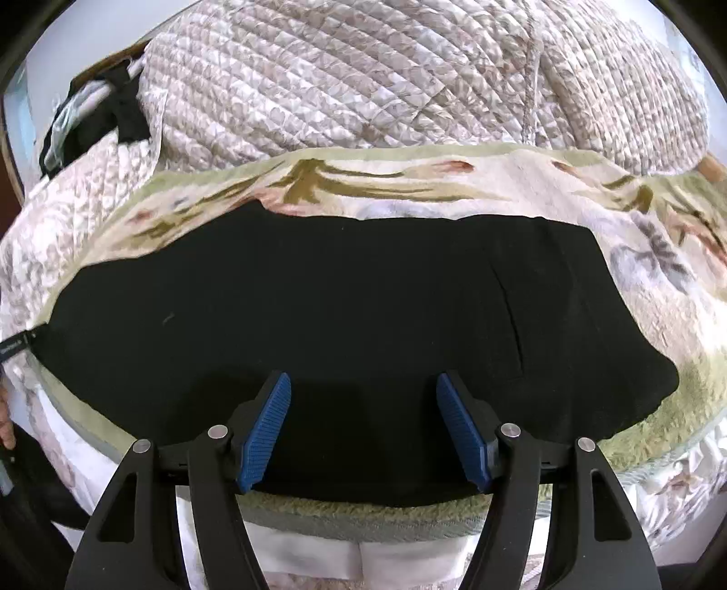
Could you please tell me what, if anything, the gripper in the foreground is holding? The gripper does not appear to be holding anything, as its jaws are open in front of a black cloth item.
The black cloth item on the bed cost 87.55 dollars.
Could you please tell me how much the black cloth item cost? The black cloth item cost 87.55 dollars.
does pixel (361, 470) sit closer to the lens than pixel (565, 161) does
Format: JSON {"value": true}
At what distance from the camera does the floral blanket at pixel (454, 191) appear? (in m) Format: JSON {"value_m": 0.273}
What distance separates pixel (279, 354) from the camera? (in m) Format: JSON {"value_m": 0.142}
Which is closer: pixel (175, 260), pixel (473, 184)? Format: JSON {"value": "pixel (175, 260)"}
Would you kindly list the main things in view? In view are a black cloth item, a floral blanket with a green border, a quilted pale cover, some dark and light fabric at the upper left, and gripper jaws with blue pads.
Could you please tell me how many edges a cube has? Twelve edges
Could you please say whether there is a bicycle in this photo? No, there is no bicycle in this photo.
